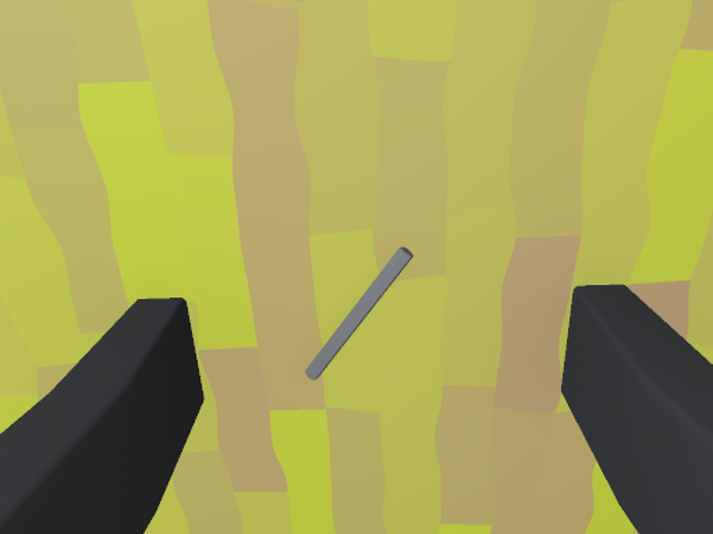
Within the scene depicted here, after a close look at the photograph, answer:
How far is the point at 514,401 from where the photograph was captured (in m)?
0.116

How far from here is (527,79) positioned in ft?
0.292

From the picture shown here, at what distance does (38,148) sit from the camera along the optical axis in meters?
0.094

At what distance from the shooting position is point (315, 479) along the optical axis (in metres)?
0.126

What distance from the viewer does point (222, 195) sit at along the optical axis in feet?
0.319

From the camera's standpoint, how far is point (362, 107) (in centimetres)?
9.1

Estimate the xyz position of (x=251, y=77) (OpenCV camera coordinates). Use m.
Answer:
(-0.016, -0.029, 0.089)

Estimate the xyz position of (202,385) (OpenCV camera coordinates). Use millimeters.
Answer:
(-31, 24, 115)

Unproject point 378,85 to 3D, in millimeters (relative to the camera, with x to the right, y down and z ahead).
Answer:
(3, -28, 89)

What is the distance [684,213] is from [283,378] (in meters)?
0.079

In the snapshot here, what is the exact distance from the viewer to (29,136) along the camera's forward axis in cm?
9.3

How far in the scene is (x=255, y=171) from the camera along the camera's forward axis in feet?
0.313

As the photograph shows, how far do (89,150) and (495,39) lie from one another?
6.7 cm

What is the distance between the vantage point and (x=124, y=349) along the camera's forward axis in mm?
89
